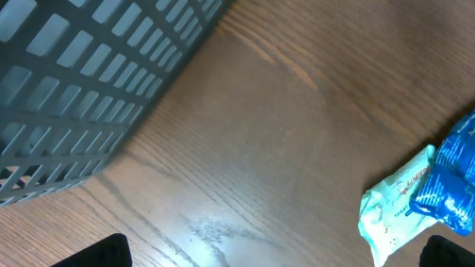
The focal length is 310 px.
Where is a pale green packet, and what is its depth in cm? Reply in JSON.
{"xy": [389, 225], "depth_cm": 32.5}
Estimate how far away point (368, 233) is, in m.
0.329
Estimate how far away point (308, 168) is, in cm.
36.8
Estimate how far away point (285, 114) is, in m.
0.373
